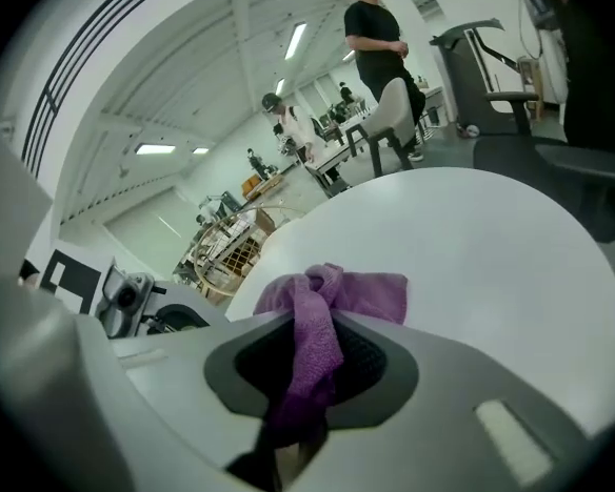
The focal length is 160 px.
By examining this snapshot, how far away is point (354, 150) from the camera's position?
3.341 feet

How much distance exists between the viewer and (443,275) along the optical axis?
11.8 centimetres

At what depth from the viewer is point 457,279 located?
0.107 metres

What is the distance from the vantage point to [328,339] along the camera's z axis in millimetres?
74

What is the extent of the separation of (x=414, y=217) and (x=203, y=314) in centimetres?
24.5

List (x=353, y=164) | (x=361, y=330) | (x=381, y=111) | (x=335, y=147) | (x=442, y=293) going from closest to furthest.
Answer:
(x=361, y=330) → (x=442, y=293) → (x=381, y=111) → (x=353, y=164) → (x=335, y=147)

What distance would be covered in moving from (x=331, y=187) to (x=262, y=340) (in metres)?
1.701

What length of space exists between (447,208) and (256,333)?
0.696ft

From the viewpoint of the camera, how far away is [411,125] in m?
0.547

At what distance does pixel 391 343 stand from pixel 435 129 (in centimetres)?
284.2

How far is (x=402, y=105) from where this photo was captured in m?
0.504

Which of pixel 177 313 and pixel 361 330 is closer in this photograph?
pixel 361 330

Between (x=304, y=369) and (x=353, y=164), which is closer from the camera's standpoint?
(x=304, y=369)

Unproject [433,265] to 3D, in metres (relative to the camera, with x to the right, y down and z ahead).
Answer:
(0.122, 0.021, 0.129)

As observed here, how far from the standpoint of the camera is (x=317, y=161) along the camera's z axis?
144.1 cm

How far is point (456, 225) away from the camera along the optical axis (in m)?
0.126

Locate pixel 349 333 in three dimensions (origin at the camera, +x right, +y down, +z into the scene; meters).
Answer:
(0.020, 0.044, 0.073)

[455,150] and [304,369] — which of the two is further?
[455,150]

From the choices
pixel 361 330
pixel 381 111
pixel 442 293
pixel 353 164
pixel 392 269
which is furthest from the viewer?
pixel 353 164

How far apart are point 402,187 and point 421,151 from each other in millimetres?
2022

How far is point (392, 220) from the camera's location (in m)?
0.190

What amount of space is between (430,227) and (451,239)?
0.091 feet

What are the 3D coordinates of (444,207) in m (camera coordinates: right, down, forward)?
(0.157, -0.042, 0.143)
